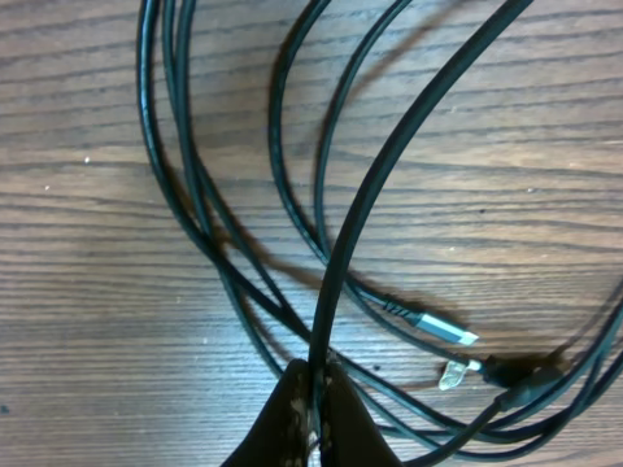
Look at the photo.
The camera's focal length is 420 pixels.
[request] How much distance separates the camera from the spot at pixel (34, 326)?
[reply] Depth: 18.0 cm.
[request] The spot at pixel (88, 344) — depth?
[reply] Estimated at 18.4 cm.
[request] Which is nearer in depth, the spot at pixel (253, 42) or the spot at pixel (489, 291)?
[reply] The spot at pixel (253, 42) is closer to the camera.
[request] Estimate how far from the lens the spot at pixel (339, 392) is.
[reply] 7.5 cm, roughly.
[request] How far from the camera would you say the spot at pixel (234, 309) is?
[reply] 18.0 cm from the camera.
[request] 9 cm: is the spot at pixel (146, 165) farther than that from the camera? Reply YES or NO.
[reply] YES
